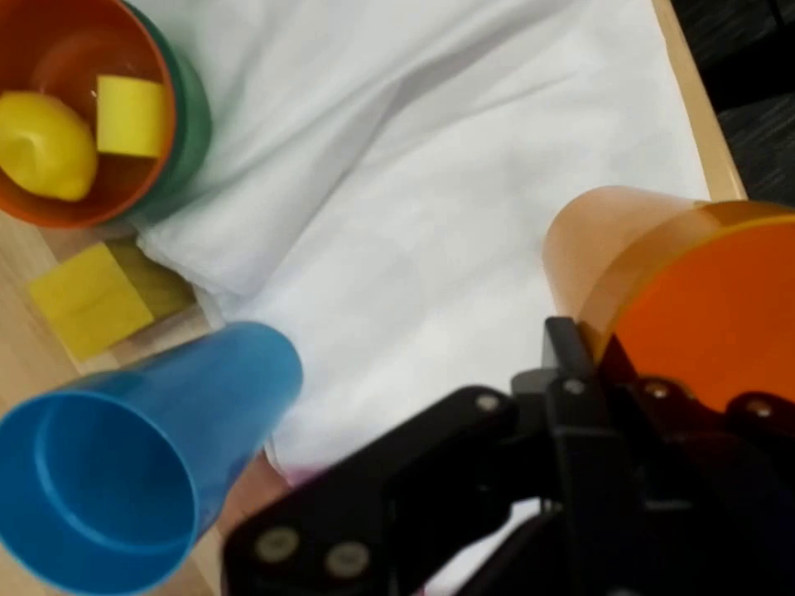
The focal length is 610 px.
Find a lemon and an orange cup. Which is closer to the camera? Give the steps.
Lemon: pixel (37, 135), depth ≈ 29.7 cm
Orange cup: pixel (751, 296), depth ≈ 19.5 cm
Depths: 19.5 < 29.7
Answer: orange cup
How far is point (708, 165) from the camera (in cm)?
35.2
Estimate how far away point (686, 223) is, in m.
0.150
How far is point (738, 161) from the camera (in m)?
1.372
